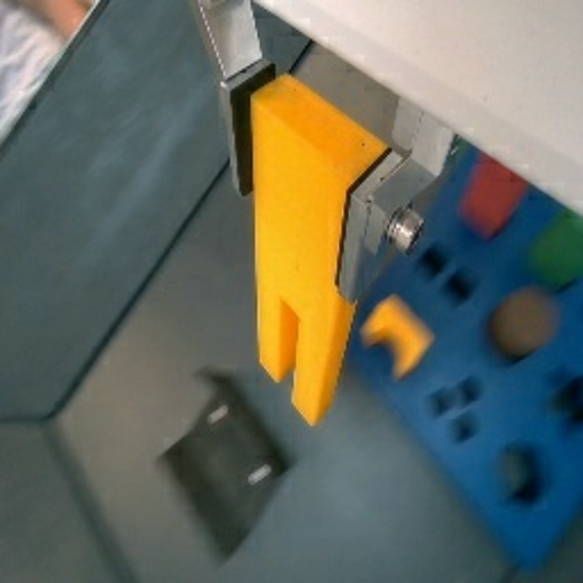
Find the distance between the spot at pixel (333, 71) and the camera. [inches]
19.9 in
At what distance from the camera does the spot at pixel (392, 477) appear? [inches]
15.4 in
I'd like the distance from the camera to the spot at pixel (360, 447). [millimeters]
405 mm
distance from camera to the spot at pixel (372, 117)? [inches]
18.8 in
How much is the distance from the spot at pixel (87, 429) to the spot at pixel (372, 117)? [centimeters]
51.2 cm
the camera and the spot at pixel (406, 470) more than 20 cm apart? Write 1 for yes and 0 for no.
1
